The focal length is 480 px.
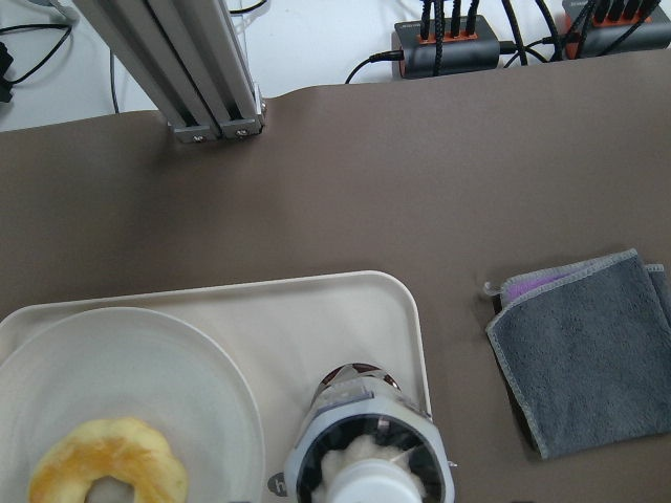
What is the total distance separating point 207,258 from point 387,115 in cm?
18.0

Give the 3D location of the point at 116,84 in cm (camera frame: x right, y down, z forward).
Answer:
(-22.4, -16.9, 49.2)

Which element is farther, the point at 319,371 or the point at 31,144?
the point at 31,144

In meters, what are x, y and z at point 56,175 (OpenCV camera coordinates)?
(-0.219, -0.058, 0.378)

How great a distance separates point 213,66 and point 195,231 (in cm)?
12.8

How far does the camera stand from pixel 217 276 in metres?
0.364

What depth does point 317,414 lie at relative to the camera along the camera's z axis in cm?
20.3

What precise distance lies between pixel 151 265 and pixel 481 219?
9.98 inches

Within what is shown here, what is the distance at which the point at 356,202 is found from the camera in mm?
375

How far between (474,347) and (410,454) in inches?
7.85

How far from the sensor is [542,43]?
1.566ft

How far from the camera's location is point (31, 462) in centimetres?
33.7

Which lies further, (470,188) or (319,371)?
(470,188)

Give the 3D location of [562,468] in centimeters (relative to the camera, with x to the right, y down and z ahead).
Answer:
(15.9, 15.4, 34.1)

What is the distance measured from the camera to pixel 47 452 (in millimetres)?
321

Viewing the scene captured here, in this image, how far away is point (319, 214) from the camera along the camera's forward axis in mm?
373

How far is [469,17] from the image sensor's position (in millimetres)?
462

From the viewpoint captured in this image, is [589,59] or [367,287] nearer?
[367,287]

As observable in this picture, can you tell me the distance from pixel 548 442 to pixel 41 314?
1.219 ft

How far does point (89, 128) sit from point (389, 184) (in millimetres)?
242

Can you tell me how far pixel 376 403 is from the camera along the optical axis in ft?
0.622
